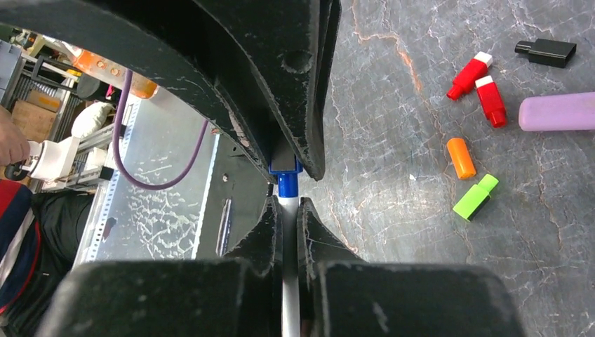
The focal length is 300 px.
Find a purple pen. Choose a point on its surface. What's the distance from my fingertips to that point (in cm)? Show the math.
Where the fingertips would meet: at (292, 203), depth ≈ 15.0 cm
Purple pen: at (558, 112), depth ≈ 18.8 cm
Ahead = object depth - fingertip depth = 18.8 - 15.0 = 3.8 cm
Right of the fingertips ≈ 16.6 cm
Down from the fingertips ≈ -5.2 cm
Total distance = sqrt(ahead^2 + right^2 + down^2) = sqrt(3.8^2 + 16.6^2 + (-5.2)^2) = 17.8 cm
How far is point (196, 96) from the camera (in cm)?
9.0
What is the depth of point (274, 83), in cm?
8.1
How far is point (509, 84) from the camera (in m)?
0.23
